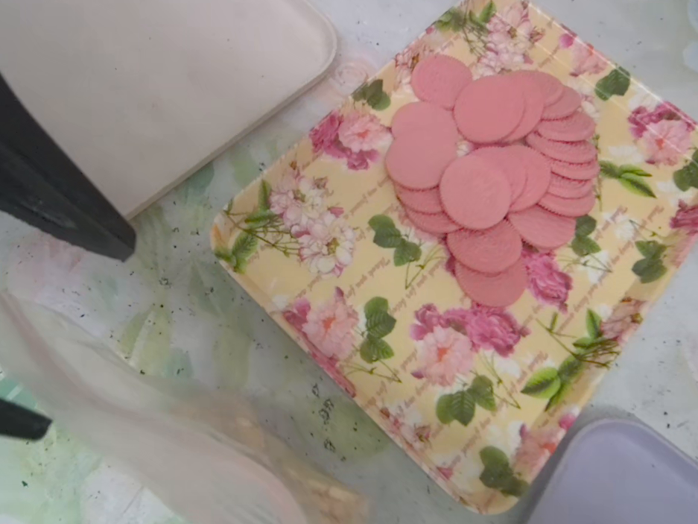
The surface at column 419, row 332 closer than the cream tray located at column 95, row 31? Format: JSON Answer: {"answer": true}
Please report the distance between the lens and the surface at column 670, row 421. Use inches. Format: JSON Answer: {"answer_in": 11.9}
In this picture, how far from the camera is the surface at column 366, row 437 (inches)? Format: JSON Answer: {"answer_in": 10.5}
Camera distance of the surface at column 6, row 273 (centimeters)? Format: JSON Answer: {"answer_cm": 26.2}
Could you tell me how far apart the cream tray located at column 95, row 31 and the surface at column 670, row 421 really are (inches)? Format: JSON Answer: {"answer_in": 16.8}
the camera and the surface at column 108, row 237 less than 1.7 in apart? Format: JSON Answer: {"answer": false}
